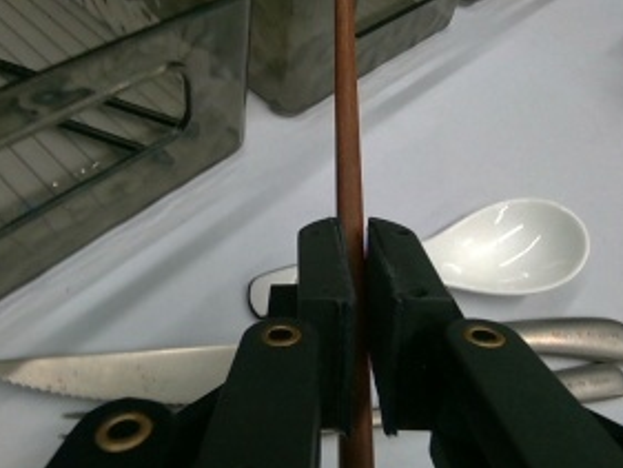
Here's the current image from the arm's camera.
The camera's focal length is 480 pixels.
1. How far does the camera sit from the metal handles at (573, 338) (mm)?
About 184 mm.
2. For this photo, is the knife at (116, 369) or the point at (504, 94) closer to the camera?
The knife at (116, 369).
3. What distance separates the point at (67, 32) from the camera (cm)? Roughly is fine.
About 24 cm.
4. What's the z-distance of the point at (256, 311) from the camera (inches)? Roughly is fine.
About 7 in.
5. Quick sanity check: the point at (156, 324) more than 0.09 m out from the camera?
Yes.
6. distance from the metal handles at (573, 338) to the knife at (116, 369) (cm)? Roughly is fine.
About 16 cm.
